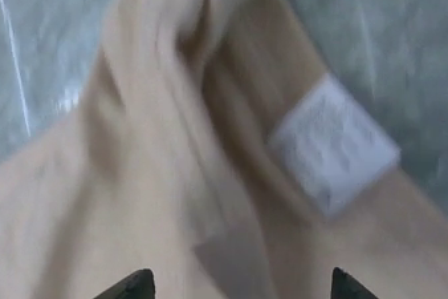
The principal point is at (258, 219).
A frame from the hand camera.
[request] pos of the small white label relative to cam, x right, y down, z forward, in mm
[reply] (22, -23, 160)
